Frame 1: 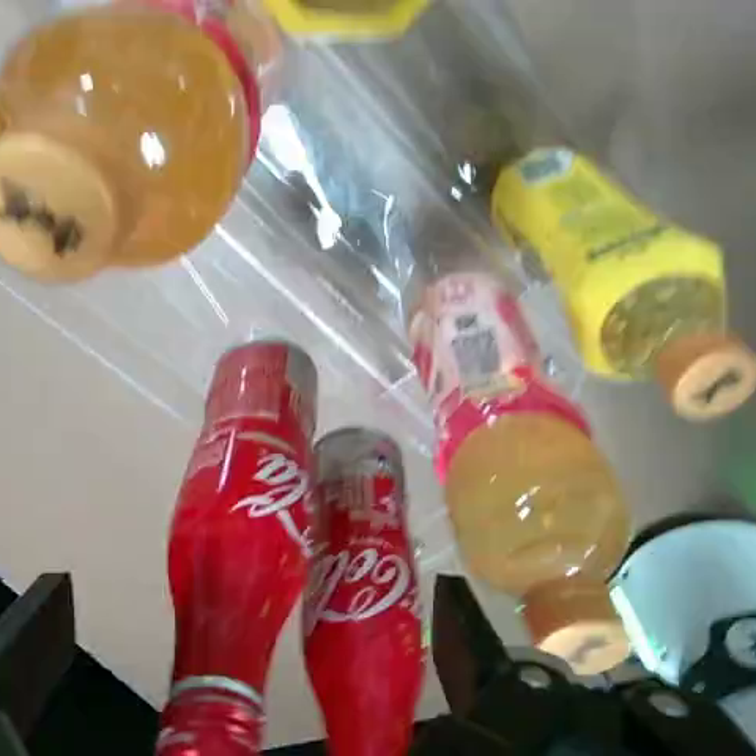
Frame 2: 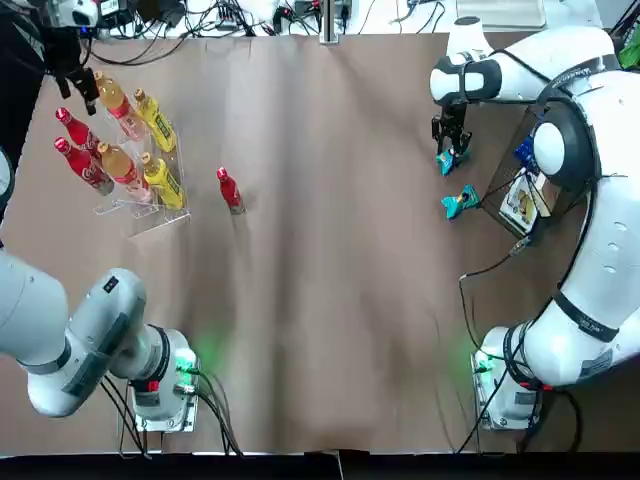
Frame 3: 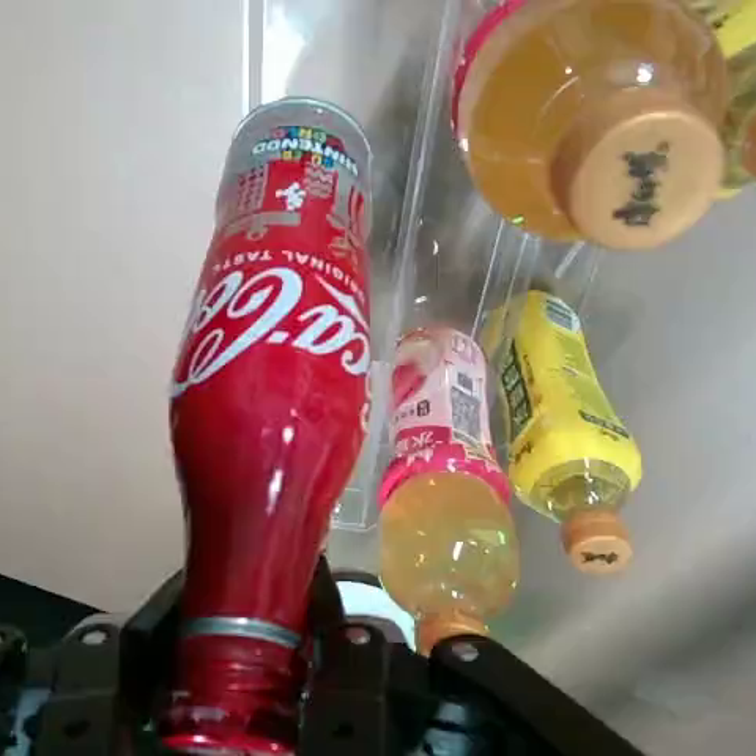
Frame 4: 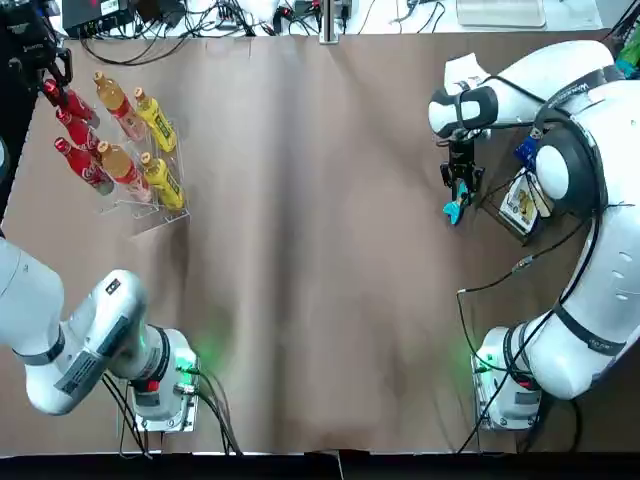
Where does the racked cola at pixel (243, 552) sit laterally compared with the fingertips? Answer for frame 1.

0.8 cm left.

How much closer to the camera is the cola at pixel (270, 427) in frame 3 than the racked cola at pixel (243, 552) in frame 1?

6.5 cm.

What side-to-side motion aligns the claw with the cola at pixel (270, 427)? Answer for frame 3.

0.4 cm right.

